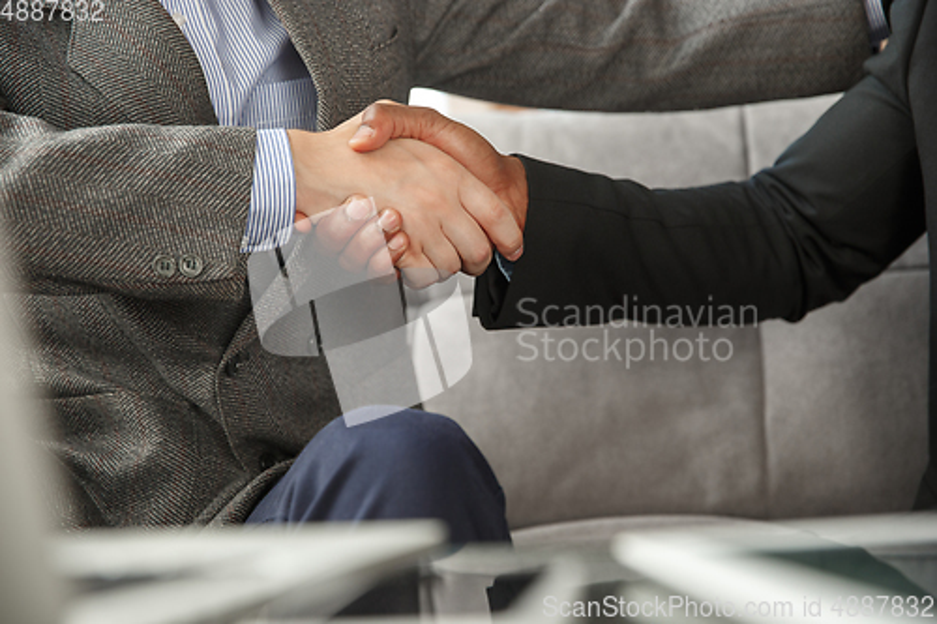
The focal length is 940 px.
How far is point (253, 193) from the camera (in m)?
0.682
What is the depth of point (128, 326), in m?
0.758
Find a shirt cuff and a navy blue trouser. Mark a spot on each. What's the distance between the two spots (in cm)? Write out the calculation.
Shirt cuff: at (270, 193), depth: about 68.0 cm
Navy blue trouser: at (392, 478), depth: about 60.3 cm
Offset across the image: about 21.3 cm
Depth offset = 68.0 - 60.3 = 7.7 cm
Distance = sqrt(offset across the image^2 + depth offset^2) = sqrt(21.3^2 + 7.7^2) = 22.6 cm
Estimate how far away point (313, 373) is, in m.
0.820
